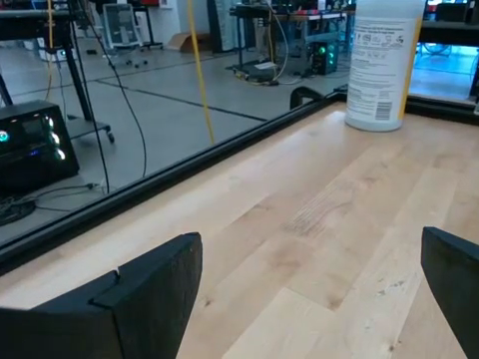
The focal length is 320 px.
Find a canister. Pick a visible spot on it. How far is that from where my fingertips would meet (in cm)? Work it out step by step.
Where the fingertips would meet: at (310, 239), depth ~ 11.0 cm
Canister: at (386, 62), depth ~ 51.4 cm
Ahead = object depth - fingertip depth = 51.4 - 11.0 = 40.4 cm
Right of the fingertips ~ 16.0 cm
Down from the fingertips ~ -21.2 cm
Straight-line distance = sqrt(ahead**2 + right**2 + down**2) = sqrt(40.4**2 + 16.0**2 + (-21.2)**2) = 48.3 cm
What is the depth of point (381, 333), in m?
0.228
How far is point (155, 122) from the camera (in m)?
3.029
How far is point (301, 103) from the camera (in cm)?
71.2
